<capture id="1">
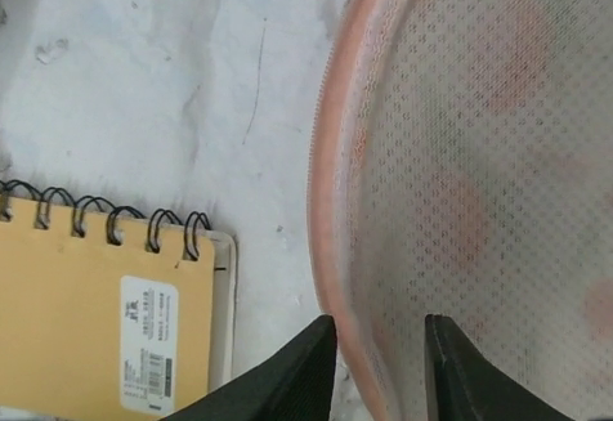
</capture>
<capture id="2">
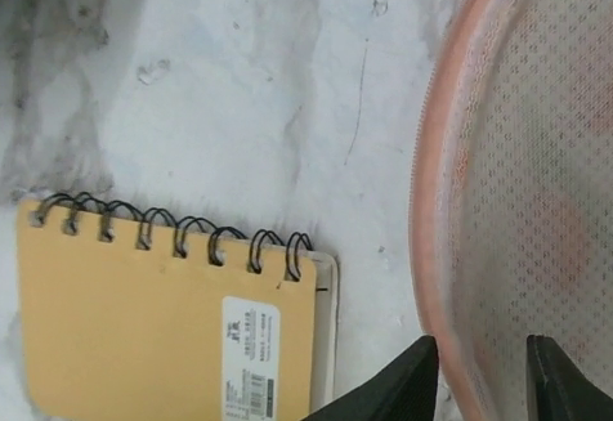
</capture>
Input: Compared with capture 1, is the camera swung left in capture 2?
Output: yes
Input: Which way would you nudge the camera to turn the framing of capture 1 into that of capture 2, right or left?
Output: left
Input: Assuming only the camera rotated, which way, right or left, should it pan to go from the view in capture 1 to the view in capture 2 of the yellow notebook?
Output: left
